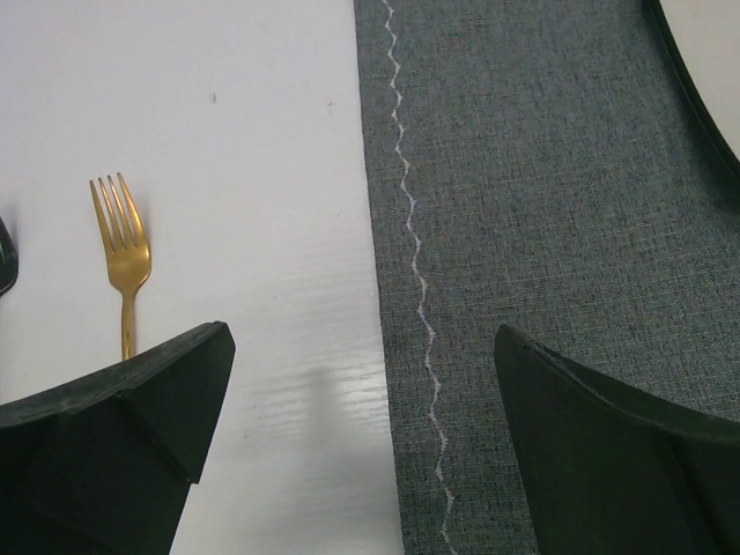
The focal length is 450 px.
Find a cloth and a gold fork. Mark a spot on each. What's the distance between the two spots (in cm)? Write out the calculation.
Cloth: at (569, 213), depth ≈ 22.1 cm
Gold fork: at (127, 251), depth ≈ 24.1 cm
Offset in the image plane ≈ 22.9 cm
Depth offset = 24.1 - 22.1 = 2.0 cm
Total distance = √(offset in the image plane² + depth offset²) = √(22.9² + 2.0²) = 23.0 cm
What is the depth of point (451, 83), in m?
0.253
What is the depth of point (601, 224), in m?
0.217
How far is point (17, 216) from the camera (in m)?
0.264
